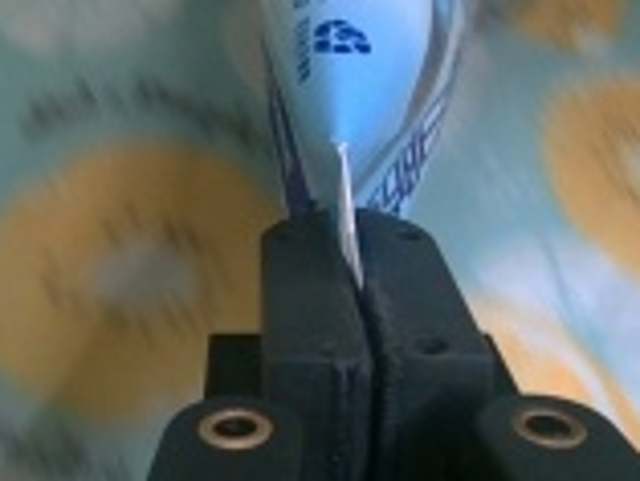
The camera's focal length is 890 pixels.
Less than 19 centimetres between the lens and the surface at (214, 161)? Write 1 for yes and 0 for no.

1

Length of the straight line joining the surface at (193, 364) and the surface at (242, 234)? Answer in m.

Roughly 0.023 metres in a straight line.

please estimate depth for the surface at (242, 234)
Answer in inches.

5.4 inches.

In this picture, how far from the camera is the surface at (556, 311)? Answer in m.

Looks like 0.144 metres.

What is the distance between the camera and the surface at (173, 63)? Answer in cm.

Around 15.0 centimetres.

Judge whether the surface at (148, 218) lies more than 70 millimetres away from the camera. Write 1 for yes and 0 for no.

1

